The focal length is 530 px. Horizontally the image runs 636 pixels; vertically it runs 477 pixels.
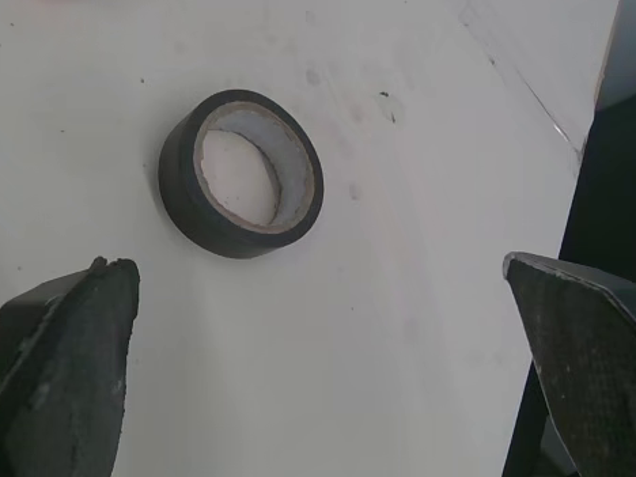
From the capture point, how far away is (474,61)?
1.008 feet

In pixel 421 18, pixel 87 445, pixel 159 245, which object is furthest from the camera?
pixel 421 18

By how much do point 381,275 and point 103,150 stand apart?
0.115 meters

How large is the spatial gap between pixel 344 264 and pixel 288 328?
0.037 metres

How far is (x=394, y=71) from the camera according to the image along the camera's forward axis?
0.836 ft

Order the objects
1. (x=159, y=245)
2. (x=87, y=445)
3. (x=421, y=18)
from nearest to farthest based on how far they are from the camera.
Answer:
1. (x=87, y=445)
2. (x=159, y=245)
3. (x=421, y=18)

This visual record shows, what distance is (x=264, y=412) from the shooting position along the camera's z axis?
6.50 inches

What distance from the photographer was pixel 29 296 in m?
0.072

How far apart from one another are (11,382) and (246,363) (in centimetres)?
11.3

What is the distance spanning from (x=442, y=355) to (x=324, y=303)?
0.066 m

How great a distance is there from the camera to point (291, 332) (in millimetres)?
180

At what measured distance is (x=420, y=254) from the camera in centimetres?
23.4

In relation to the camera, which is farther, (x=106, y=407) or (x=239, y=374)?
(x=239, y=374)

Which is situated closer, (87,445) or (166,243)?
(87,445)

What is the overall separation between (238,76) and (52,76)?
66 mm

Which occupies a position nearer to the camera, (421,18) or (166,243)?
(166,243)

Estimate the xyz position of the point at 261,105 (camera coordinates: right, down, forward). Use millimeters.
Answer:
(-18, -42, 168)

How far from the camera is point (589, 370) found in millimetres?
78

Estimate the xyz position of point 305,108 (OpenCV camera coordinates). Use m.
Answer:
(-0.006, -0.052, 0.210)

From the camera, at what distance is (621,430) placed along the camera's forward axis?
71 millimetres

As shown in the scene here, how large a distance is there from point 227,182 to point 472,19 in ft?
0.728

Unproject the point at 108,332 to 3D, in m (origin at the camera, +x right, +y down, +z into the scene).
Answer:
(-0.033, 0.015, 0.082)

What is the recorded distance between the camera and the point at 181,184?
0.493 ft
